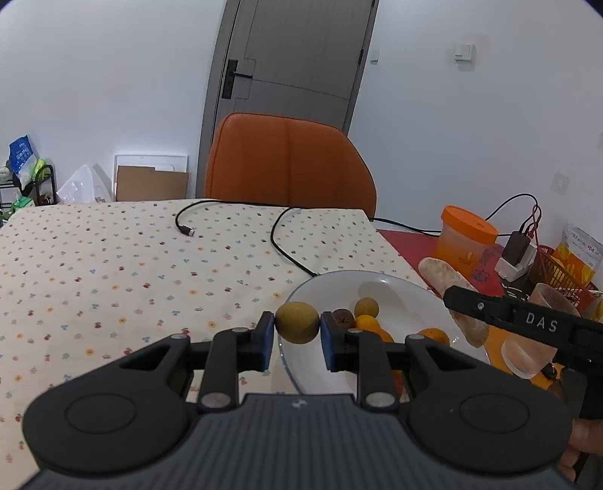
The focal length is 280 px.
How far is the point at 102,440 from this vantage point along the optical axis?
0.123 ft

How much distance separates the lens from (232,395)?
6.2 cm

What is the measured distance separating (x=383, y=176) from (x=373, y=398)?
1402 millimetres

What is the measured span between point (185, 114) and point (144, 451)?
5.432ft

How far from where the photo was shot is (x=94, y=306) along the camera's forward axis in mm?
220

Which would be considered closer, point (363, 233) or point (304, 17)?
point (363, 233)

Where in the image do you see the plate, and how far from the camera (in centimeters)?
[399, 288], 30.2 centimeters

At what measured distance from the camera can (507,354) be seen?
26.6 centimetres

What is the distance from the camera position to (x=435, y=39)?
33.82 inches

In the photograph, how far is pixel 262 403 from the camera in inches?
2.30

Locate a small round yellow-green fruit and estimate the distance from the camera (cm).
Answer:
(296,327), 13.7 cm

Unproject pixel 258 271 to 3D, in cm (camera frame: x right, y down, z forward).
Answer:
(-4.9, 2.4, 33.1)

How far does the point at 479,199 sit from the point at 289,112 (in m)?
1.161

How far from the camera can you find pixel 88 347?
0.591 feet

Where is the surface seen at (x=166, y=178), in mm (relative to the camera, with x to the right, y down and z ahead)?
(-755, -416, 1427)

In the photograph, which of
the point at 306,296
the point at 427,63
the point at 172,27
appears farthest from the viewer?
the point at 172,27

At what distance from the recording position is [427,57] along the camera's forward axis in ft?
3.055

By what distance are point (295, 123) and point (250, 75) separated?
3.140 feet

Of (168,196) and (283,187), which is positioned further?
(168,196)
